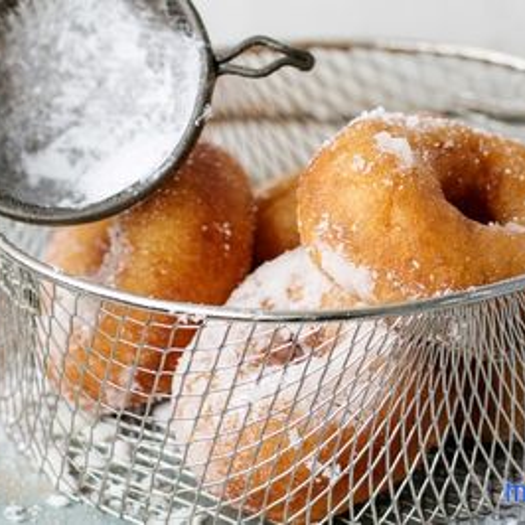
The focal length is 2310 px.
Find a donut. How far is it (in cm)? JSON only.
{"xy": [437, 210], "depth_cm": 60.0}
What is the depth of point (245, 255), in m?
0.654
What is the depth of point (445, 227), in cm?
59.9
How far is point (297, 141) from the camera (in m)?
0.803
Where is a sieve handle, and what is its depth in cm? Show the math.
Location: (267, 68)
Opposite edges: (218, 60), (312, 56)
Size in the image = sqrt((312 - 218)**2 + (60 - 56)**2) = 94 px
Real size ~ 2.6 cm
Distance from the camera = focal length * real size / size in the image = 2310 * 2.6 / 94 = 63.9 cm
